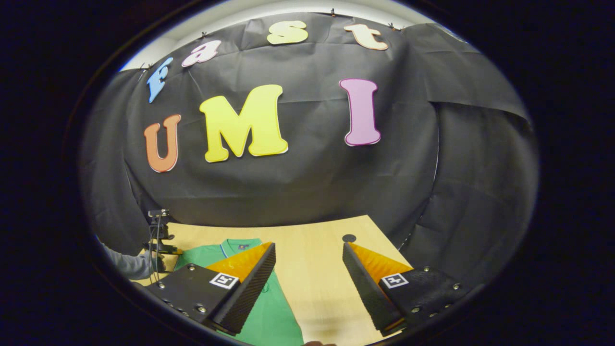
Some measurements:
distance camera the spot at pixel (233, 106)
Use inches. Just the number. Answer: 19.5
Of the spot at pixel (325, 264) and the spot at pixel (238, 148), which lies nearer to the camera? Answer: spot at pixel (325, 264)
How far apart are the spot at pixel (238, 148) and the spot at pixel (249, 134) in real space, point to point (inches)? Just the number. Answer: 2.9
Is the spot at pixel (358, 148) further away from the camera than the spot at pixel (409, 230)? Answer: No
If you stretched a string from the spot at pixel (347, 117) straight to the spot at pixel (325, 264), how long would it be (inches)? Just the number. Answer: 23.1
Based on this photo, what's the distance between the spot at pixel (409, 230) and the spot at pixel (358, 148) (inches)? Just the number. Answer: 25.6
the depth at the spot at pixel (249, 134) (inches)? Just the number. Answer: 20.9
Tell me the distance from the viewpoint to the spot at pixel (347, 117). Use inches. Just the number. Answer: 20.8
